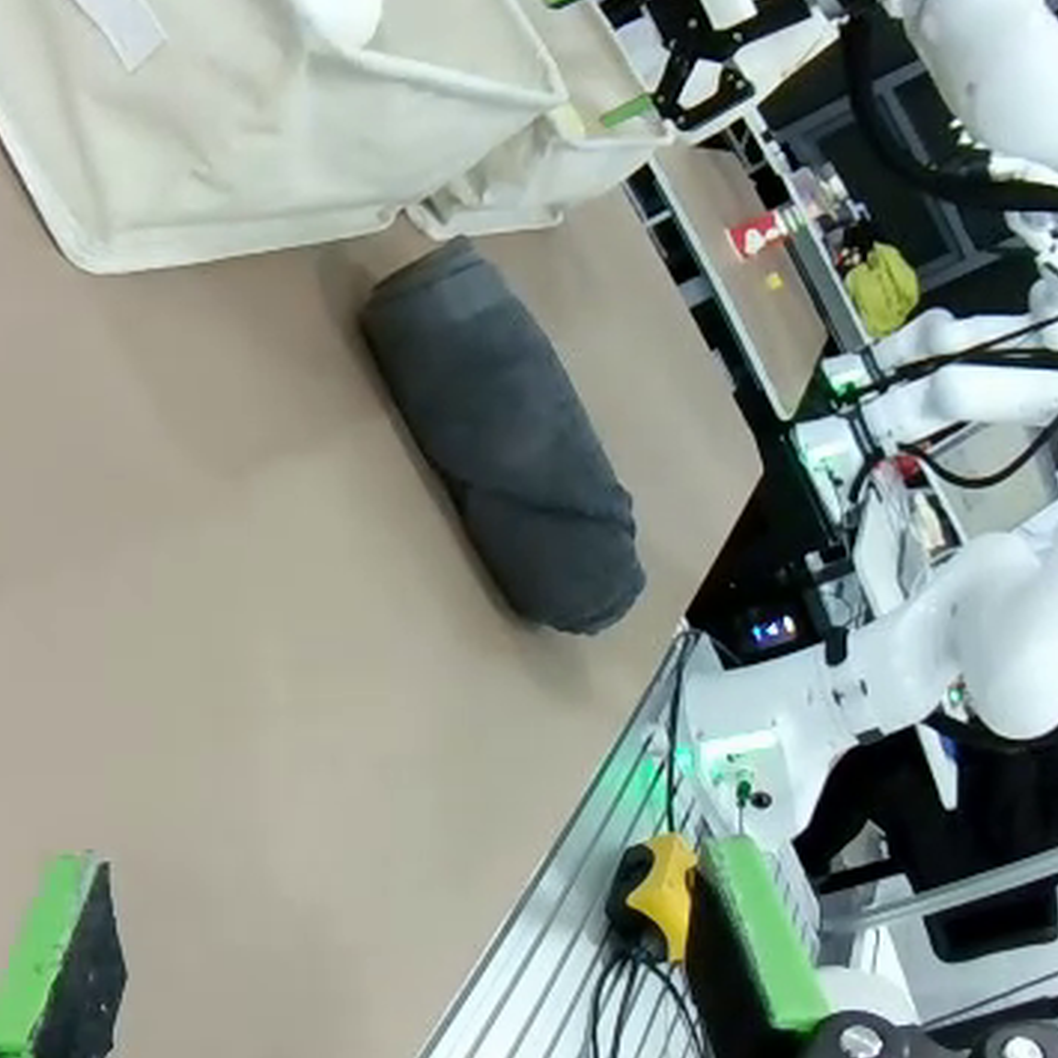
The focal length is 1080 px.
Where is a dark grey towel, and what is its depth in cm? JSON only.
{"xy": [472, 371], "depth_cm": 51.3}
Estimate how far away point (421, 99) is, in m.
0.405
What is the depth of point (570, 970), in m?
0.748
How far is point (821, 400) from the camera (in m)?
2.324
